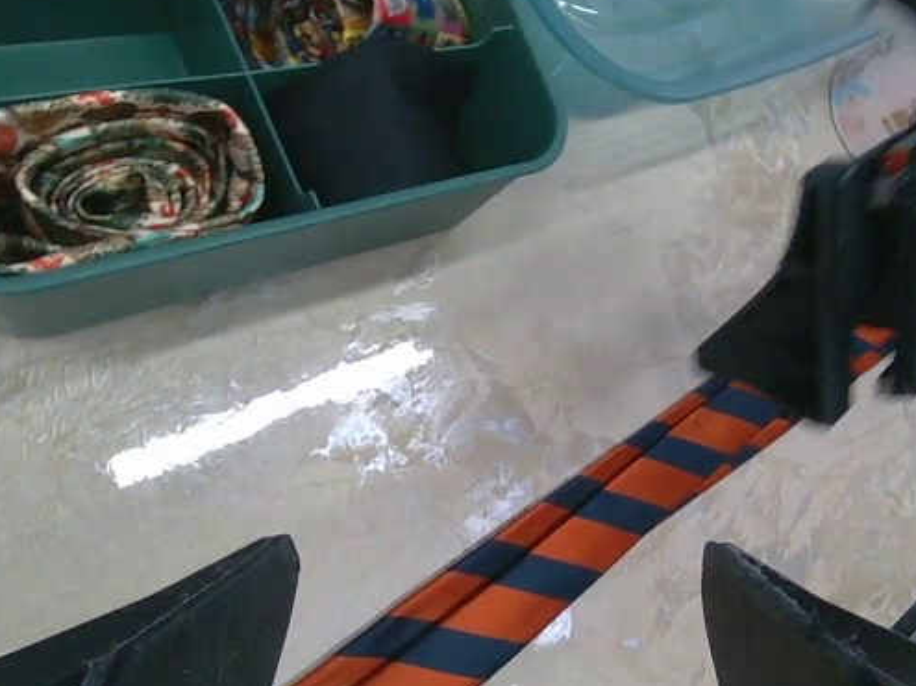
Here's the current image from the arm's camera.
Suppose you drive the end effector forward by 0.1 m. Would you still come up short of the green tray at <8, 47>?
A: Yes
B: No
A
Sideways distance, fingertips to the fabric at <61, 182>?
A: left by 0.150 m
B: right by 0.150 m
A
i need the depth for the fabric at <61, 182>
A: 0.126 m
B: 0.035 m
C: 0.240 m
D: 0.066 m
C
